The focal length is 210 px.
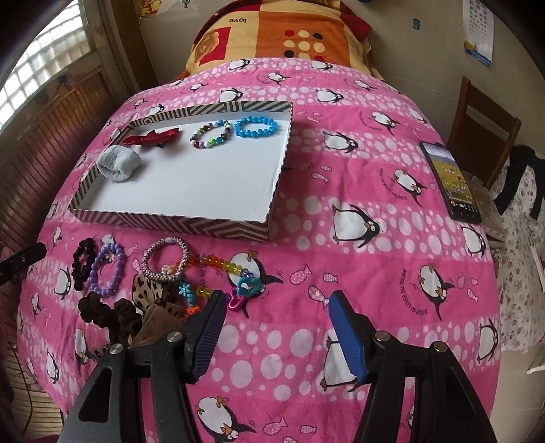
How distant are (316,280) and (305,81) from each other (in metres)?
0.399

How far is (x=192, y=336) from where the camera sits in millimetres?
74

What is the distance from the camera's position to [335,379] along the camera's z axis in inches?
5.55

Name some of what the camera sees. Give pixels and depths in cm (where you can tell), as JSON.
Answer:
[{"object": "bright blue bead bracelet", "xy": [256, 127]}, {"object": "phone", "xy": [450, 181], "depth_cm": 22.9}, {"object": "brown scrunchie", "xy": [109, 314], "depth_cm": 14.0}, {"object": "pink penguin blanket", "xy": [341, 164], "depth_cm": 24.9}, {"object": "red hair clip", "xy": [152, 138], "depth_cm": 25.0}, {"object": "mixed-colour bead bracelet", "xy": [210, 134]}]

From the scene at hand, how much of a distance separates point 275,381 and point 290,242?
128mm

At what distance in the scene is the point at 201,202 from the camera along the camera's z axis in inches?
9.04

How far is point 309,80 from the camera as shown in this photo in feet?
1.115

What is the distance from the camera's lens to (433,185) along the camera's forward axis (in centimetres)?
23.1

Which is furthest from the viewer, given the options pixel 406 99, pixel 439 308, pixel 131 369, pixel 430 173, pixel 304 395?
pixel 406 99

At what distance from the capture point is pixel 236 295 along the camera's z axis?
0.598 feet

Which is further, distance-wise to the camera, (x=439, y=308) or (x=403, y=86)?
(x=403, y=86)

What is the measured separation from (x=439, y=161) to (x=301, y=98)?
0.269m

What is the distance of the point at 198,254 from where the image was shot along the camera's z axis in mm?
202

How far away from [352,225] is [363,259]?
0.125 ft

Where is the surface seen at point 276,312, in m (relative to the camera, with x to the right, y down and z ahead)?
(0.001, 0.060, 0.172)

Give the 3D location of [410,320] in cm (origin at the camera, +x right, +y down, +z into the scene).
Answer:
(12.8, 7.4, 15.7)

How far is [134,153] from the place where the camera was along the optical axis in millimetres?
256

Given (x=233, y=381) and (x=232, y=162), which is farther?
(x=232, y=162)
